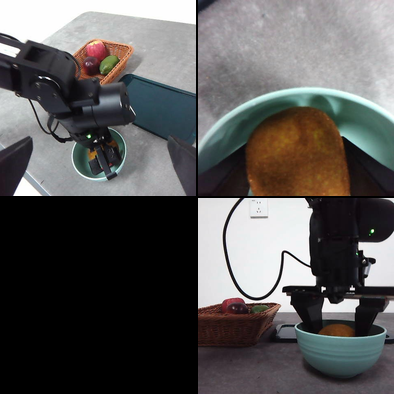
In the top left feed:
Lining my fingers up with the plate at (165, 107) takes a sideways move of 176mm right.
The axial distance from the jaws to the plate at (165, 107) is 345mm.
